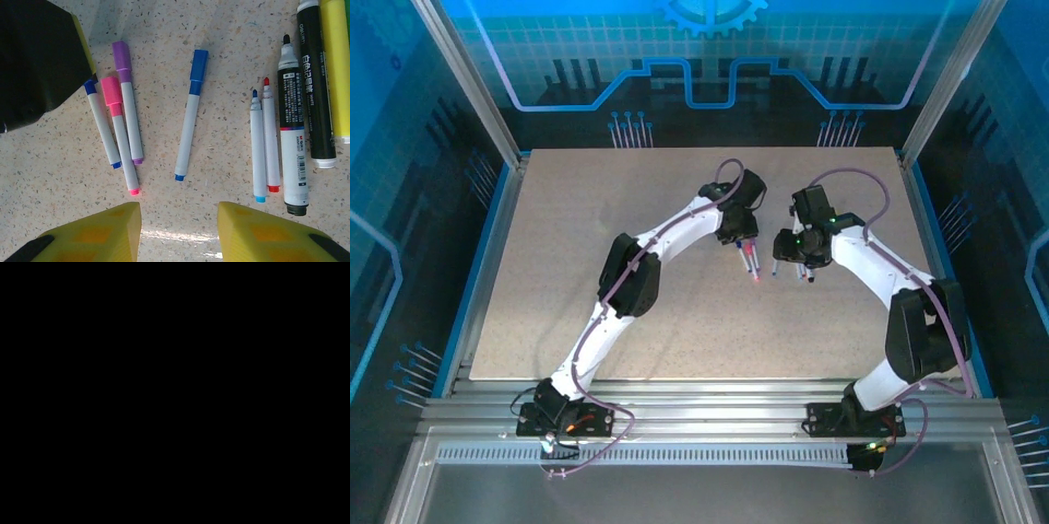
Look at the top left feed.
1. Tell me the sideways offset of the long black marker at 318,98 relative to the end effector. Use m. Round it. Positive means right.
0.10
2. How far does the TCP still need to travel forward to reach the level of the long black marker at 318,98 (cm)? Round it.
8
